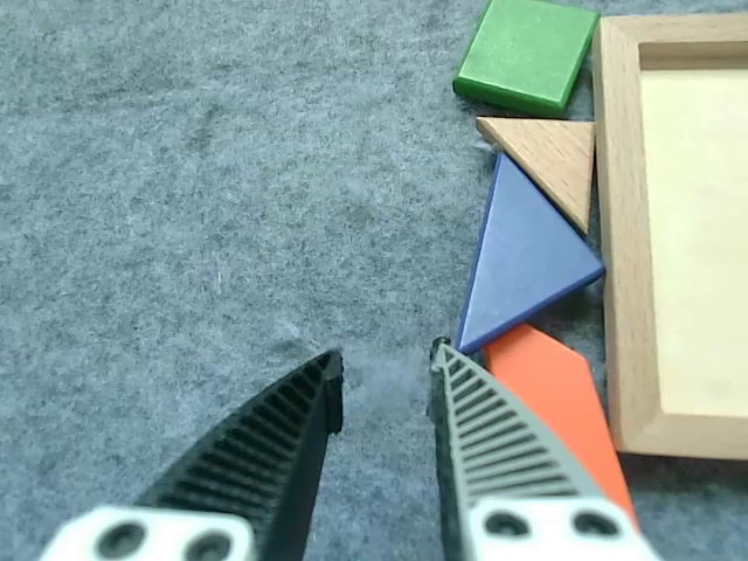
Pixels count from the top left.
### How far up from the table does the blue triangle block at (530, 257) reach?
1.8 centimeters

